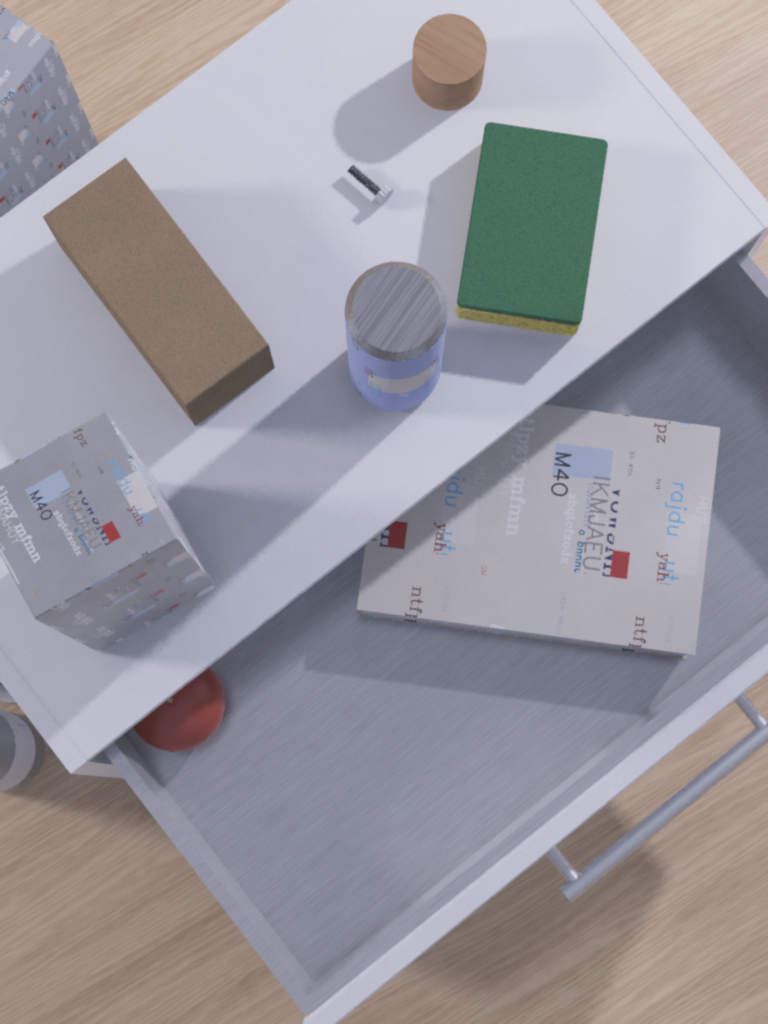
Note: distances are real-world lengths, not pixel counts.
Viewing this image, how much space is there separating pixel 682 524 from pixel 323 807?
28.4 centimetres

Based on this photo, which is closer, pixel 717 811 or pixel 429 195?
pixel 429 195

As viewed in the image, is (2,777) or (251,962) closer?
(2,777)

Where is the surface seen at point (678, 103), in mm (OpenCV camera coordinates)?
(175, -243, 1134)

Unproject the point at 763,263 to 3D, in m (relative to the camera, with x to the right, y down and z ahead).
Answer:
(0.299, -0.196, 1.502)

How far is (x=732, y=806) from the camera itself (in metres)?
1.44

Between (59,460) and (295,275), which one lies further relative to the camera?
(295,275)

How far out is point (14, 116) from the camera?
1255 mm

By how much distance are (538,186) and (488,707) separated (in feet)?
1.07

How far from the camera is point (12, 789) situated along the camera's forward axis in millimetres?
1421

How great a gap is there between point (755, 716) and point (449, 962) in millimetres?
393

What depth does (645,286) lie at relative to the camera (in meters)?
1.12

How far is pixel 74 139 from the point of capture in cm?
137.7

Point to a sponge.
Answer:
(531,229)

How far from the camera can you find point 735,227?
1.12 m

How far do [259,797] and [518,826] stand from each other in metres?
0.17

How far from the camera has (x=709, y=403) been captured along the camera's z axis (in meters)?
1.23

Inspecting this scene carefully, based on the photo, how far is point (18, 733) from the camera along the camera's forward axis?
1351 mm
